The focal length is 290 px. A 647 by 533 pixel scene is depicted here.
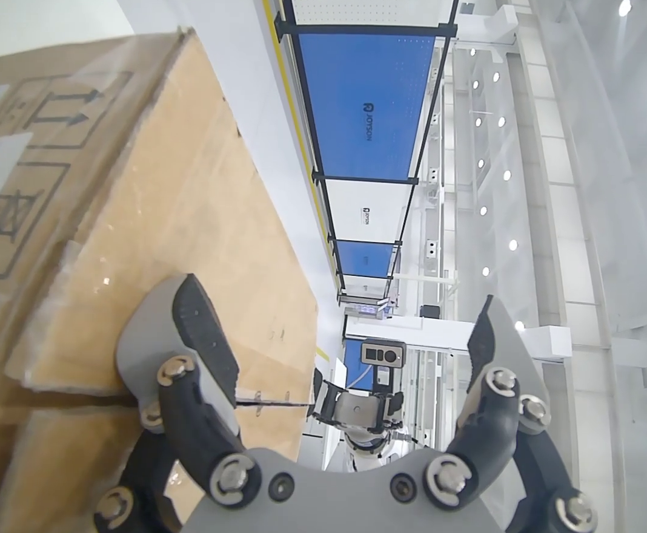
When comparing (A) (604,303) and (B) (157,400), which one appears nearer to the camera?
(B) (157,400)

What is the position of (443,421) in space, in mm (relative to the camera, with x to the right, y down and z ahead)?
(2982, 3890, 6773)

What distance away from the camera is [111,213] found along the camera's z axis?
77mm

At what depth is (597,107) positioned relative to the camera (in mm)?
4676

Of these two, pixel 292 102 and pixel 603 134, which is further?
pixel 603 134

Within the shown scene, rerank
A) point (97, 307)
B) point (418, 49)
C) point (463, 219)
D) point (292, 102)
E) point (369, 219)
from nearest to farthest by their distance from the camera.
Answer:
point (97, 307)
point (418, 49)
point (292, 102)
point (369, 219)
point (463, 219)

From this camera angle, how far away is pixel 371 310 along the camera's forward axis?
261.27 inches

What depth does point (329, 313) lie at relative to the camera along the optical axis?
5.640 metres

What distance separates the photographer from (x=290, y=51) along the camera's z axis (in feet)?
7.142

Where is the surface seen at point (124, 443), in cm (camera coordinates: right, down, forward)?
(-6.2, 5.5, 8.6)

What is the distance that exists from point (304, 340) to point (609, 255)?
21.788 feet

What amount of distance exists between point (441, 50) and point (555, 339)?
541.9 cm

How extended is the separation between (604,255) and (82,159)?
6.886m

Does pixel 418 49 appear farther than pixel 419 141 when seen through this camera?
No

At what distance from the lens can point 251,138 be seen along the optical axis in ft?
6.150

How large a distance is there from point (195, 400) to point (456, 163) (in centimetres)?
825.8

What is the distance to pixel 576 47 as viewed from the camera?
16.436 feet

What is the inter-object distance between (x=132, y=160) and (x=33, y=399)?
2.50 inches

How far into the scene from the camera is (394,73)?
213.0cm

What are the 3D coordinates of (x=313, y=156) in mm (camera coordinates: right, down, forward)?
(-102, -1155, 3108)

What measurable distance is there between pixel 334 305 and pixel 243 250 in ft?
19.343

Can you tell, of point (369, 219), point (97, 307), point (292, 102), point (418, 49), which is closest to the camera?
point (97, 307)

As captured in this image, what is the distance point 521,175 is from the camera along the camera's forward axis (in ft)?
20.207
